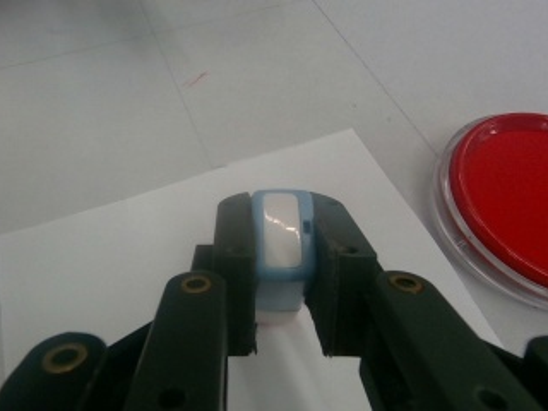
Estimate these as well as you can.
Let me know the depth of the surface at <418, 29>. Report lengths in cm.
20.7 cm
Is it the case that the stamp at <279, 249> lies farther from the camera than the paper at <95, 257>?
No
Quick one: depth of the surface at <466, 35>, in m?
0.208 m
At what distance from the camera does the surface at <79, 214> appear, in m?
0.135 m
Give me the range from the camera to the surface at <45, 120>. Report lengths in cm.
15.5 cm
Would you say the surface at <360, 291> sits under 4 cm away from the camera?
No
